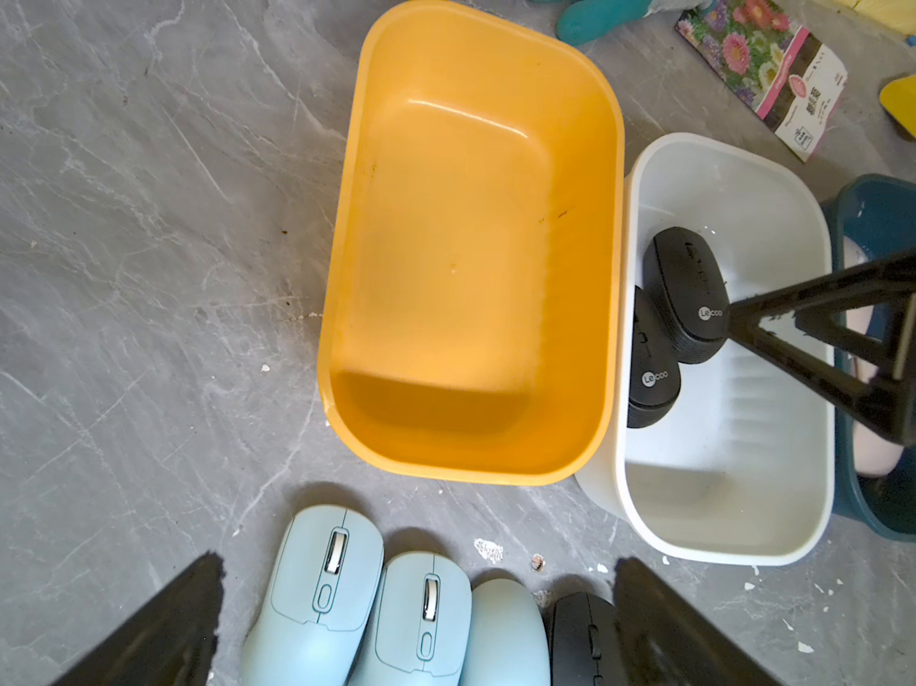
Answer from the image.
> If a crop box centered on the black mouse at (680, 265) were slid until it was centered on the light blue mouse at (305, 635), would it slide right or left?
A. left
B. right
A.
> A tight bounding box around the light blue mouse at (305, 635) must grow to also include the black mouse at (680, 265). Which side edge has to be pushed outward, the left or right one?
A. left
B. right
B.
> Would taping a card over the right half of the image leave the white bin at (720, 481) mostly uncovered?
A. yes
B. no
B.
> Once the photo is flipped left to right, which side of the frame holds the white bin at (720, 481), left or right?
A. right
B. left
B.
